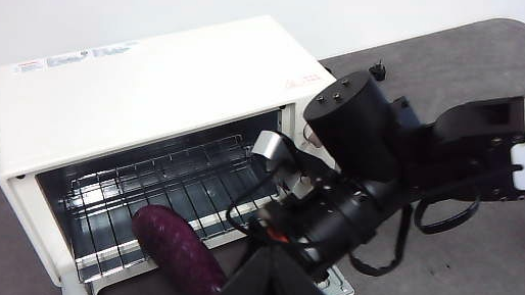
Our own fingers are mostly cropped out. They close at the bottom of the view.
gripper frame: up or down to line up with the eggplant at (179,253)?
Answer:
Down.
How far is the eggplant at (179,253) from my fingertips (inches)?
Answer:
~14.1 in.
